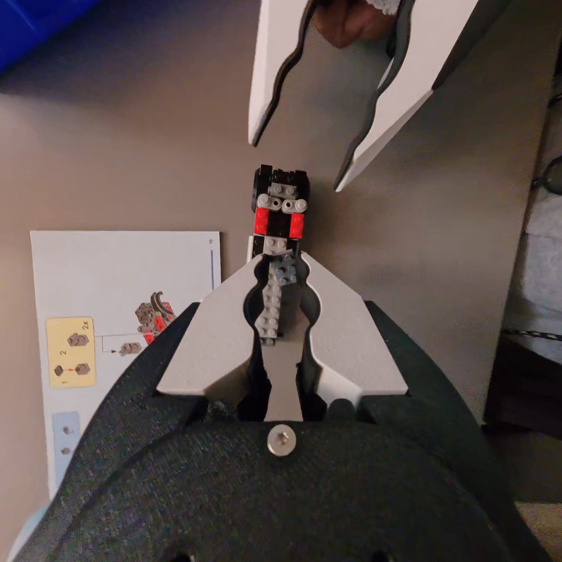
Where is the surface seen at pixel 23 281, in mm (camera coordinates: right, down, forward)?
(-178, 0, 163)

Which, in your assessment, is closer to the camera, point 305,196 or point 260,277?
point 260,277

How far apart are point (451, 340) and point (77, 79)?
34.9cm

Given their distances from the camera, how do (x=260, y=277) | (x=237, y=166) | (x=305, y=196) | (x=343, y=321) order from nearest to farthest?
(x=343, y=321) → (x=260, y=277) → (x=305, y=196) → (x=237, y=166)

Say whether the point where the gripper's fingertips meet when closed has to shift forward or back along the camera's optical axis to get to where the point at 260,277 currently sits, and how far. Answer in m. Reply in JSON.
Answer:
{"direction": "back", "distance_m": 0.027}

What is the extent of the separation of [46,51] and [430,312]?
0.341 m

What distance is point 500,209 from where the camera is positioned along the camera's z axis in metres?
0.207

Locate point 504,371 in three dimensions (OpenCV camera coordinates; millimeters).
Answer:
(218, 88, 230)

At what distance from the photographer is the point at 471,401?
8.49 inches

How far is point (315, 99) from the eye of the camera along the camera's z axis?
181 millimetres

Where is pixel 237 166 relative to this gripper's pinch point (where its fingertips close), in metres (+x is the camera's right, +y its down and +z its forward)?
(-0.033, -0.070, 0.024)

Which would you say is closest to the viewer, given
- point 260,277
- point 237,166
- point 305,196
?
point 260,277

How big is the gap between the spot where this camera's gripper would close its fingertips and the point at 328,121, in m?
0.118

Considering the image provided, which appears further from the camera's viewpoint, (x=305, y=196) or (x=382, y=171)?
(x=382, y=171)

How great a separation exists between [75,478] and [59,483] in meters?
0.203

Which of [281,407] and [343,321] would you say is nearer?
[343,321]

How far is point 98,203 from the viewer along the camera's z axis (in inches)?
6.54

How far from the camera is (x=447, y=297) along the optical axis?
20.6 centimetres

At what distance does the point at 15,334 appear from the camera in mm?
164

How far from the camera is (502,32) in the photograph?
0.643 feet

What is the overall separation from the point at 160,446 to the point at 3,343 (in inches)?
7.98

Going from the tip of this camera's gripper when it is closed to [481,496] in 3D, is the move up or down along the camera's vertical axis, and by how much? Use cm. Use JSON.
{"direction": "down", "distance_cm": 5.8}

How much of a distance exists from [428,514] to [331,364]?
3.5 cm

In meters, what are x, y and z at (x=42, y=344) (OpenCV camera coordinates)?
(-0.168, 0.045, 0.166)

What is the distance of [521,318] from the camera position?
0.700ft

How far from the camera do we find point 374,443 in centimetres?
5.0

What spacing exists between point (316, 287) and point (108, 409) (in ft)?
0.259
